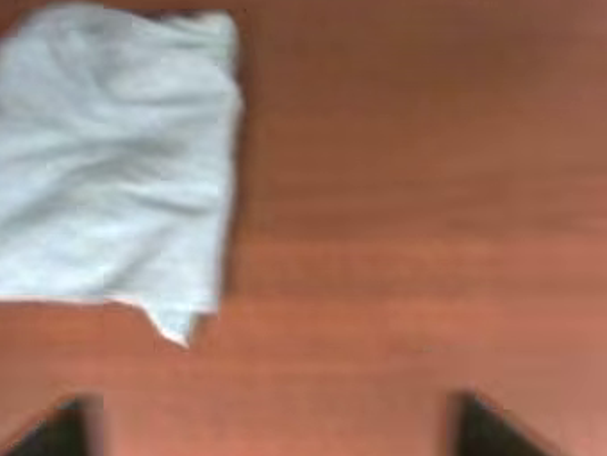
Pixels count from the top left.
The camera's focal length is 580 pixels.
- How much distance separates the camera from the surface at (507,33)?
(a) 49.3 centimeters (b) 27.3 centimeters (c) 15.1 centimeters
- (a)
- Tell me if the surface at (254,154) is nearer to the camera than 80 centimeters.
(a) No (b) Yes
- (b)
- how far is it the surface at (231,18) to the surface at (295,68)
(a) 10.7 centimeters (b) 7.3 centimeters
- (b)
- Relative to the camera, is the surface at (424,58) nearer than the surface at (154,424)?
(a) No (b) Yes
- (a)
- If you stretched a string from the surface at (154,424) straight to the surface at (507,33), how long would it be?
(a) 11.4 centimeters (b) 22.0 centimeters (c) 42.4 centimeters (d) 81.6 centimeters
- (c)
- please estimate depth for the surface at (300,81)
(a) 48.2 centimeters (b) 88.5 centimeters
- (a)
